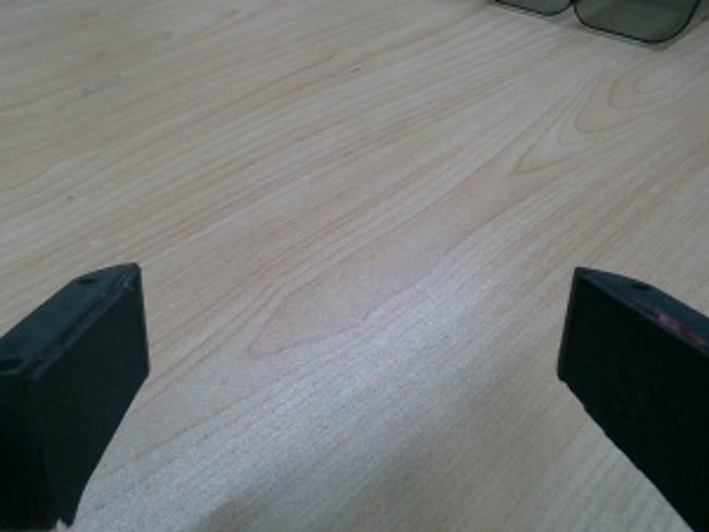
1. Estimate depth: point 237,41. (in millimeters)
291 mm.
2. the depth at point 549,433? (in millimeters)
I'd say 133 mm.
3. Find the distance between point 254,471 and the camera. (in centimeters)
About 12.2 cm from the camera.
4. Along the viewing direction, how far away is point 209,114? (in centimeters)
Estimated at 23.4 cm.
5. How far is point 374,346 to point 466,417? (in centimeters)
Around 3.1 cm, point to point.
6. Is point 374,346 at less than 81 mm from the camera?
no
